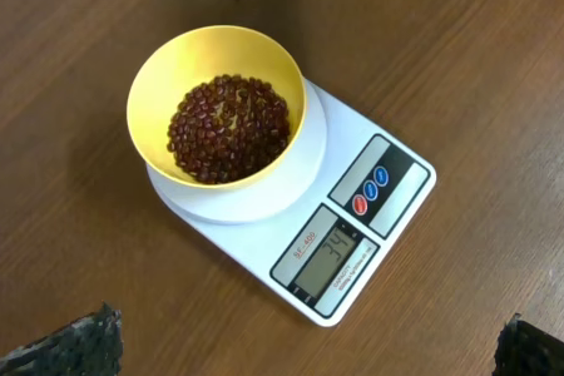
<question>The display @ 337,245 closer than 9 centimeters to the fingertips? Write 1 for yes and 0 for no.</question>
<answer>0</answer>
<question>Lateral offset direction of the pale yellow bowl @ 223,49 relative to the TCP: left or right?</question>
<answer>Left</answer>
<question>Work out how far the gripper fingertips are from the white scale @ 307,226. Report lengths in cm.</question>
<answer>21.4 centimeters</answer>
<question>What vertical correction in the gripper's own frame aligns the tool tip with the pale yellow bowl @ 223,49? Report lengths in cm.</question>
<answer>Up 3.7 centimeters</answer>
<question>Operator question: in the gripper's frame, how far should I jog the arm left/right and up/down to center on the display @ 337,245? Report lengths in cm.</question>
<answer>Right 1.7 centimeters, down 9.7 centimeters</answer>
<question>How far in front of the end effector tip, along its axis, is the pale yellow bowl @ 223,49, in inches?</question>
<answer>9.7 inches</answer>
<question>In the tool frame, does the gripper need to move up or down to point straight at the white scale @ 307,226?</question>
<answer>Down</answer>
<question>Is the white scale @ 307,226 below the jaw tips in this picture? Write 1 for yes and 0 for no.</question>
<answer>0</answer>
